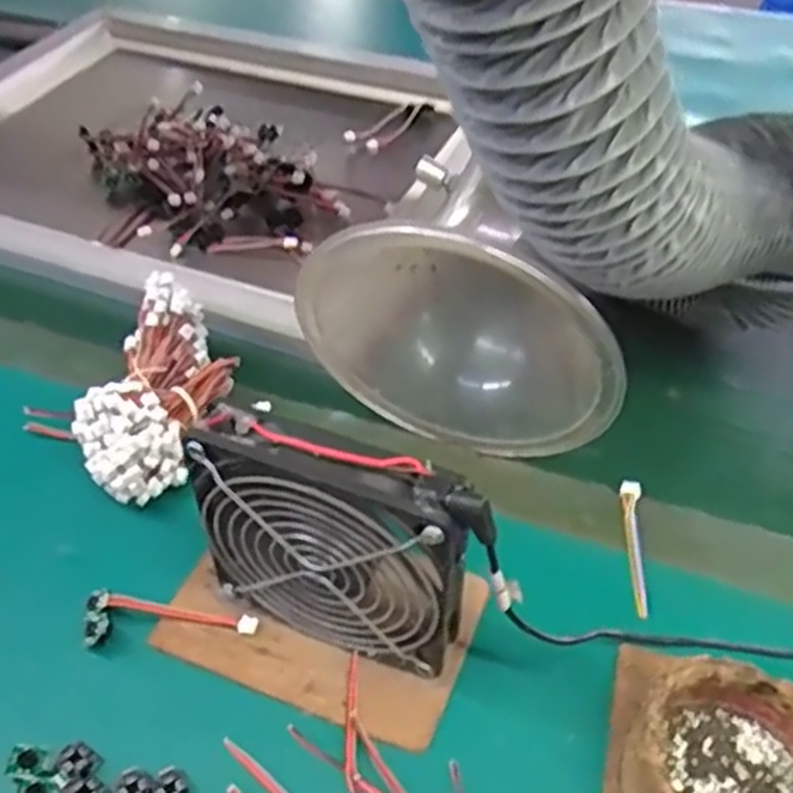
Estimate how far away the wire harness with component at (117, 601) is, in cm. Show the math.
Edge pixels: (83, 631), (258, 617)
Real span ≈ 8.6 cm
Span in the image = √((258 - 83)² + (631 - 617)²) = 176 px
Focal length ≈ 830 px
Depth = focal length × real span / span in the image = 830 × 8.6 / 176 = 40.6 cm
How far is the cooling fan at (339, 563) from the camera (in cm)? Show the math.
Edge pixels: (183, 441), (491, 544)
Real span ≈ 14.3 cm
Span in the image = √((491 - 183)² + (544 - 441)²) = 325 px
Depth = focal length × real span / span in the image = 830 × 14.3 / 325 = 36.5 cm
